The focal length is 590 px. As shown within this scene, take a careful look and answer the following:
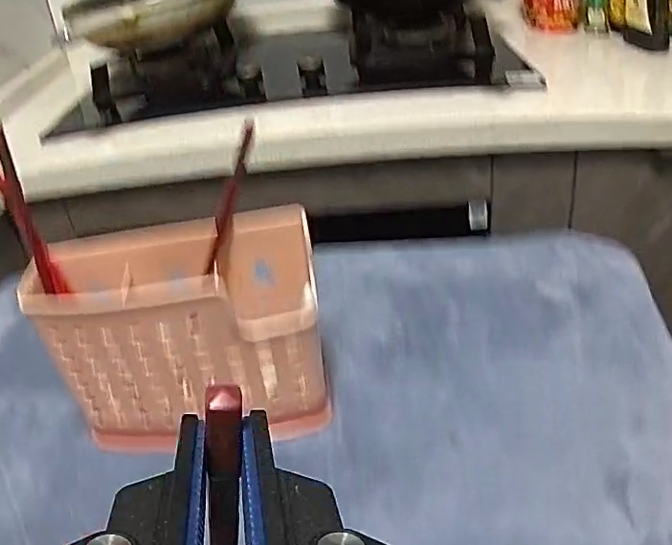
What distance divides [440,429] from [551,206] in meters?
0.482

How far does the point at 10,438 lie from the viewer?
430 millimetres

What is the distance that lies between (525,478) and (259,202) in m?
0.527

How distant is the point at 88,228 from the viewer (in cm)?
80.9

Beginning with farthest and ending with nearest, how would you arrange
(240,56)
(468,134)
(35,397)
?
(240,56)
(468,134)
(35,397)

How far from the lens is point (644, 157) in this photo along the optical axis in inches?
28.92

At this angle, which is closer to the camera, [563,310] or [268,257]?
[268,257]

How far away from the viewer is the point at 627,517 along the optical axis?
33.6 centimetres

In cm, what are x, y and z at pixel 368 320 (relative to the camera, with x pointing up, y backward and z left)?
(-4.1, -51.3, -2.8)

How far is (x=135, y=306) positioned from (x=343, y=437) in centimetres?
17.9

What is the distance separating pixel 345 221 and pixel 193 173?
0.212 meters

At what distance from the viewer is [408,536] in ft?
1.140

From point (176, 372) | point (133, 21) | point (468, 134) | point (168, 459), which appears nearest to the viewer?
point (176, 372)

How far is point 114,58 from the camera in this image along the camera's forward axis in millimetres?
972

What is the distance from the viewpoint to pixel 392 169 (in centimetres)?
75.9

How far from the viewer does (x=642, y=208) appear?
781 mm

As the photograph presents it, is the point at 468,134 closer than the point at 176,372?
No

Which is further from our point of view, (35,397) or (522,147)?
(522,147)

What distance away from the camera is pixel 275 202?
0.785 meters

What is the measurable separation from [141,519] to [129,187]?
2.456ft

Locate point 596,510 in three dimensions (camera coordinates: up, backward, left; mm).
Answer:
(-152, -344, -179)

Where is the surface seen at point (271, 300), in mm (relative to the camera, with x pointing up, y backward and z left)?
(-20, -419, 46)

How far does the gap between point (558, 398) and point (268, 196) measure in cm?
48.2
